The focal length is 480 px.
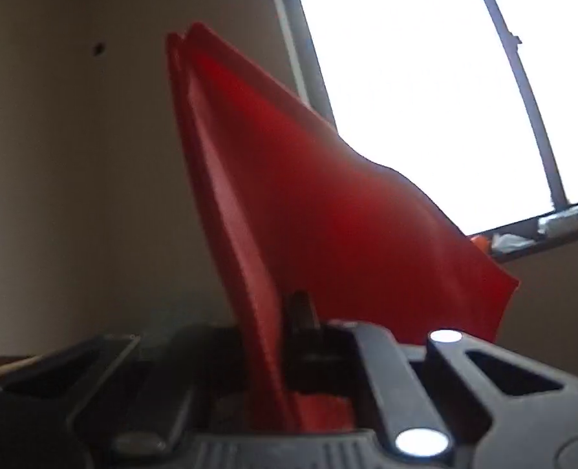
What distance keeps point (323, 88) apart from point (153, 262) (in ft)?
2.630

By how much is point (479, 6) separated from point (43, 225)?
62.40 inches

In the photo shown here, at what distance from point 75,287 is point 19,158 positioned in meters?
0.448

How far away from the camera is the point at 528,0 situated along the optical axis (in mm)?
1326

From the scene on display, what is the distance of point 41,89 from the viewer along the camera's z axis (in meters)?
1.459

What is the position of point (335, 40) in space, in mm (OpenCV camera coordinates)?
(162, -652, 1529)

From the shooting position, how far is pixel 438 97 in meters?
1.431

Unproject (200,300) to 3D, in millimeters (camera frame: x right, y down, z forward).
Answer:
(-280, 212, 1503)

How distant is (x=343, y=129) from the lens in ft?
4.973

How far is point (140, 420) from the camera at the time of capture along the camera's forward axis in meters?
0.064

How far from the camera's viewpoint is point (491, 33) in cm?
137.5

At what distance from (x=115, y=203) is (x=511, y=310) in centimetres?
133.1

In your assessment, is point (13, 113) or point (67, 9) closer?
point (13, 113)

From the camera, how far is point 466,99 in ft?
4.607

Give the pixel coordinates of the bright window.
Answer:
(489, 60)

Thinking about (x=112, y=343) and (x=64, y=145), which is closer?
(x=112, y=343)

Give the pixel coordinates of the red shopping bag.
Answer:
(327, 228)

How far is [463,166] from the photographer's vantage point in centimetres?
140.6

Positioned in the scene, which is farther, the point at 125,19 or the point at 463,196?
the point at 125,19
